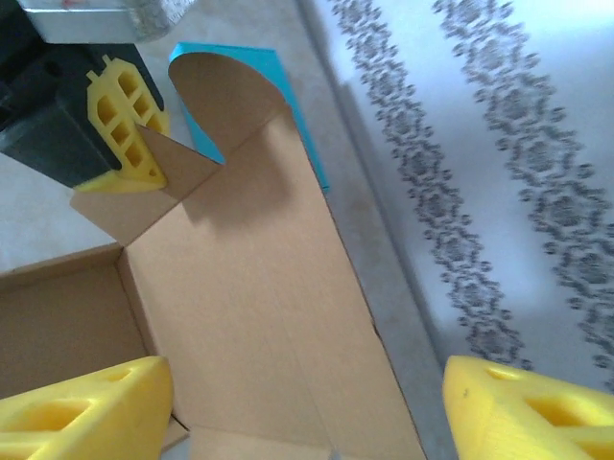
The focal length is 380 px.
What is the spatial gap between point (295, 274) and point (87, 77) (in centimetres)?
11.5

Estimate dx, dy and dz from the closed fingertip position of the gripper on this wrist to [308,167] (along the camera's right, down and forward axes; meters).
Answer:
(0.000, -0.061, 0.052)

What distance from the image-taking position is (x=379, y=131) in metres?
0.53

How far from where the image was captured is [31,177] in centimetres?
32.2

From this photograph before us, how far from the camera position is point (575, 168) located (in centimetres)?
35.5

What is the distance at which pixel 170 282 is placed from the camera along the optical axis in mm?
248

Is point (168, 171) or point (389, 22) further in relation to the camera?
point (389, 22)

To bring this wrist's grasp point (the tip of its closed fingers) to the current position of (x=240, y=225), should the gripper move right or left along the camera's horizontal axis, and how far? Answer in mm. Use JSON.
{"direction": "left", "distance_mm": 33}

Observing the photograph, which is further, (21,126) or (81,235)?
(81,235)

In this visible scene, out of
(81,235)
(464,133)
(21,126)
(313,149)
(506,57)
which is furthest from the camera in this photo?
(313,149)

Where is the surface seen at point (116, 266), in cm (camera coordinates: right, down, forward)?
(-16.7, 2.9, 32.9)

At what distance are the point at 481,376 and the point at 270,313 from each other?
4.71 inches

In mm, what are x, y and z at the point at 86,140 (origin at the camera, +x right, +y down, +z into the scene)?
(-87, -37, 147)

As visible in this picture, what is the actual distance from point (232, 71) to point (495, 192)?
0.36m

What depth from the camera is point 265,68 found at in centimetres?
45.8

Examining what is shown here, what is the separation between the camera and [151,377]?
8.2cm

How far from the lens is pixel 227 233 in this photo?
19.1 centimetres

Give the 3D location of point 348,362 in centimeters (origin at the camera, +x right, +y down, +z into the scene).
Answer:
(1.7, 5.4, 15.7)

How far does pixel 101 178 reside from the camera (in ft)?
0.55

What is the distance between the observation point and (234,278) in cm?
19.7

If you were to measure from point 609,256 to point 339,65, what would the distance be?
42.5cm

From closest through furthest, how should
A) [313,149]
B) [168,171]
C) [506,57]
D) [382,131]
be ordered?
[168,171] < [506,57] < [313,149] < [382,131]

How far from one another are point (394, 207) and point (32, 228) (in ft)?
1.37

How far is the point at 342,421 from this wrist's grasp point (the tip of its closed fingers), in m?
0.09

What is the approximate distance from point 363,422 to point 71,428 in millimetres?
127

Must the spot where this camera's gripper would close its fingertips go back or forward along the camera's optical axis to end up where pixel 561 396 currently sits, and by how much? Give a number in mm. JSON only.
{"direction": "back", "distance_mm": 22}

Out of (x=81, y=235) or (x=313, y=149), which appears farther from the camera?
(x=313, y=149)
